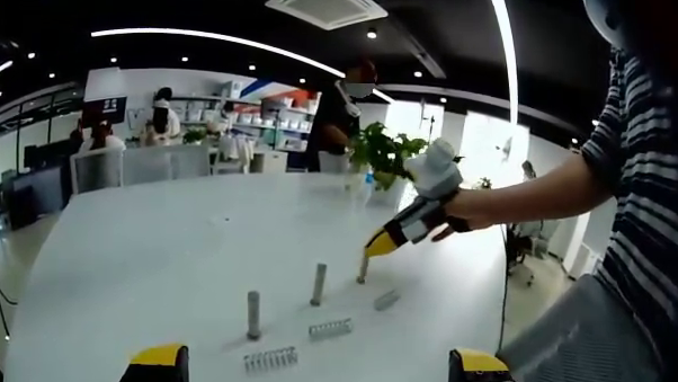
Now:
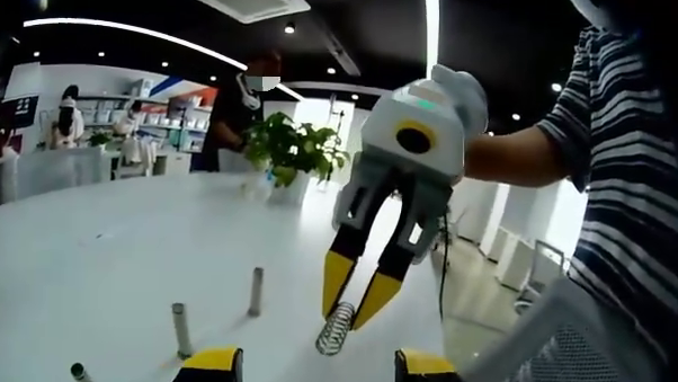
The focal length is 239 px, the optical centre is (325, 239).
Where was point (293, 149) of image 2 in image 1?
[390, 156]
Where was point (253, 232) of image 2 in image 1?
[359, 227]
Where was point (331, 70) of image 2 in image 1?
[418, 73]
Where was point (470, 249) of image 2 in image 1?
[554, 265]
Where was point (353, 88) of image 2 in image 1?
[440, 91]
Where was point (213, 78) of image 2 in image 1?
[302, 80]
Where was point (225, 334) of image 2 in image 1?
[343, 293]
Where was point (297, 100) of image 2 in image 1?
[388, 103]
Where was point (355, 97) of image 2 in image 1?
[443, 100]
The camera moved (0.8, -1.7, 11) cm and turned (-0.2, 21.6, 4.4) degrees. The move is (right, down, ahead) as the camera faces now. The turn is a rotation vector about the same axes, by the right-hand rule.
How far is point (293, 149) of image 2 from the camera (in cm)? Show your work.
In image 1: (390, 156)
Lens distortion: too large to triangulate
Depth ≈ 78.9 cm
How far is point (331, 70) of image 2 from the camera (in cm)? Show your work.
In image 1: (418, 73)
Lens distortion: too large to triangulate
Depth ≈ 414.1 cm
